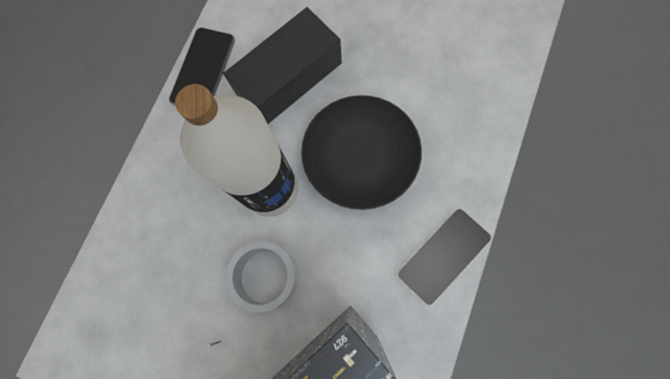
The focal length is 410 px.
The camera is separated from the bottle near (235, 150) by 14.9in.
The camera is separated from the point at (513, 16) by 26.9in.
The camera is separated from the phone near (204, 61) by 26.8in.
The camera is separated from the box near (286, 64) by 23.7in.
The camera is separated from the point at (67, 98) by 55.3in.
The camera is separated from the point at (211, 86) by 26.3in.
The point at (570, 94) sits 52.1in from the camera.
